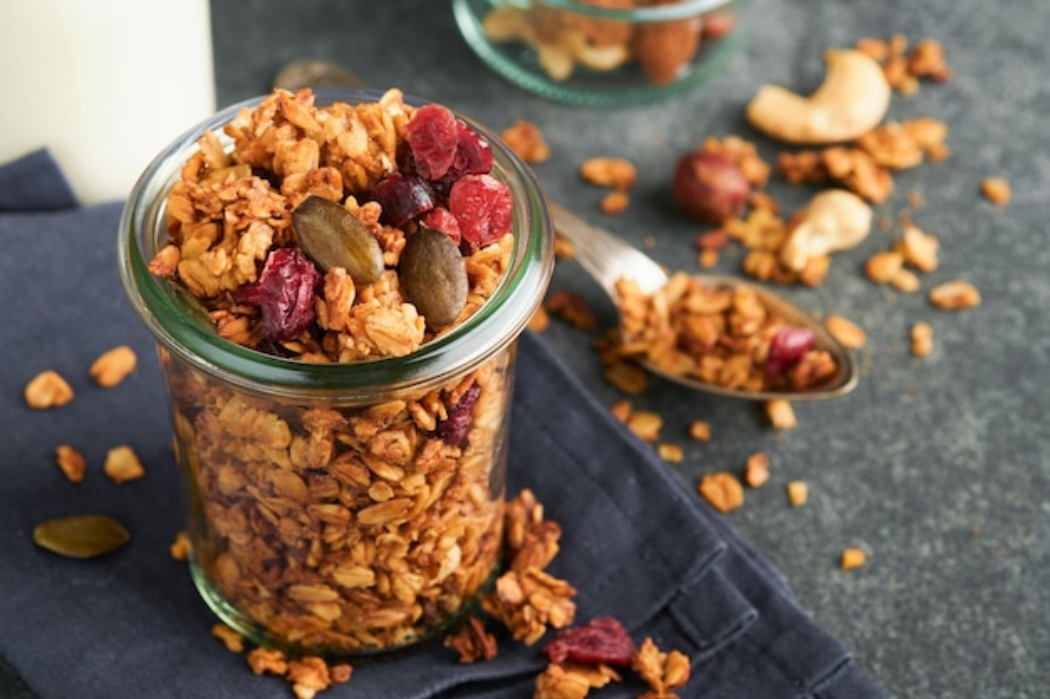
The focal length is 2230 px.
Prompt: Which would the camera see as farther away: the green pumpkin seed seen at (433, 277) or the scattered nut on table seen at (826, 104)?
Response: The scattered nut on table.

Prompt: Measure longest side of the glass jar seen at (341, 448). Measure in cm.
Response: 9 centimeters.

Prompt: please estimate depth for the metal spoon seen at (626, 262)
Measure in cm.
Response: 44 centimeters.

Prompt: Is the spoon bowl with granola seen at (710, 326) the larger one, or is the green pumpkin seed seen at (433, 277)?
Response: The spoon bowl with granola.

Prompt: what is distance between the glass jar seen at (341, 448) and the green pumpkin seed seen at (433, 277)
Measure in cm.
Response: 3 centimeters.

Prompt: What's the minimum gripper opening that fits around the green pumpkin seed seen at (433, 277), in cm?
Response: 1 centimeter.

